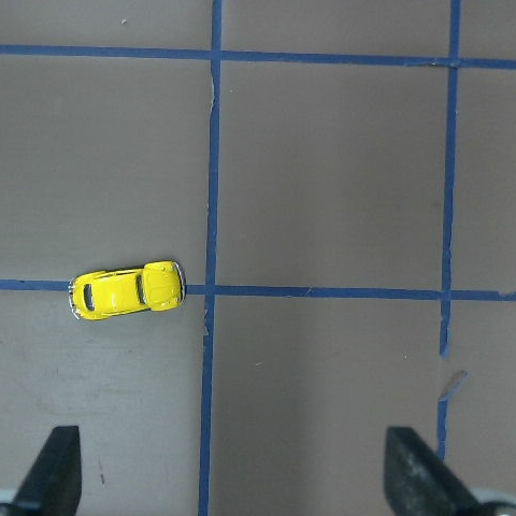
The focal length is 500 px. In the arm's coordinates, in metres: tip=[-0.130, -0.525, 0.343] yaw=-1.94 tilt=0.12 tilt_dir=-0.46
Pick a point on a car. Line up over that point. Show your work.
Car: at (102, 295)
Spot straight below the gripper: (199, 320)
Gap right in the picture ≈ -0.093 m
Gap up in the picture ≈ 0.029 m
Picture right, in the arm's axes = (cos(yaw), sin(yaw)) = (cos(-1.94), sin(-1.94)) = (-0.361, -0.933)
Picture up, in the arm's axes = (-sin(yaw), cos(yaw)) = (0.933, -0.361)
Move = gap right × picture right + gap up × picture up = -0.093 × (-0.361, -0.933) + 0.029 × (0.933, -0.361) = (0.061, 0.076) m
Target = tip + move = (-0.130, -0.525) + (0.061, 0.076) = (-0.069, -0.449) m
Distance to move = √(0.061² + 0.076²) = 0.097 m
Lined up to begin with (within 0.02 m)? 0.097 ≥ 0.02, so no
